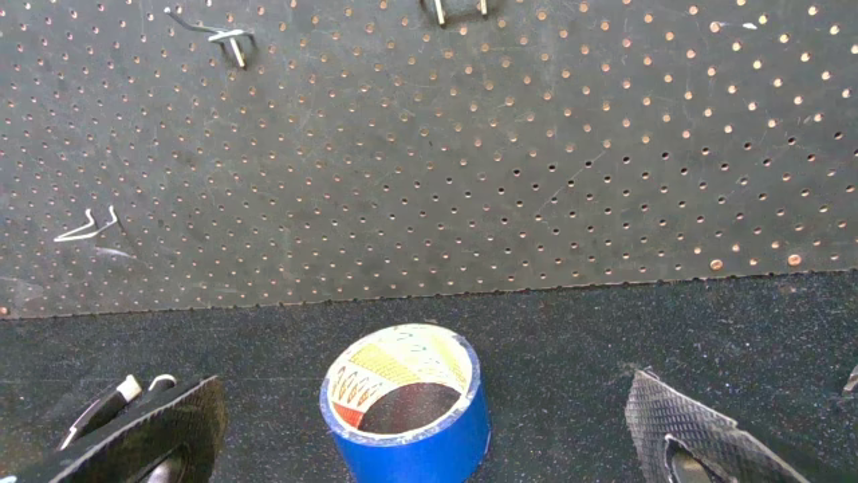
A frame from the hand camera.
The in-plane displacement between the gripper axis and the blue tape roll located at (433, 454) amounts to 0.2 centimeters right and 11.8 centimeters down.
In camera coordinates, the pegboard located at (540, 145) has a depth of 31.5 centimeters.
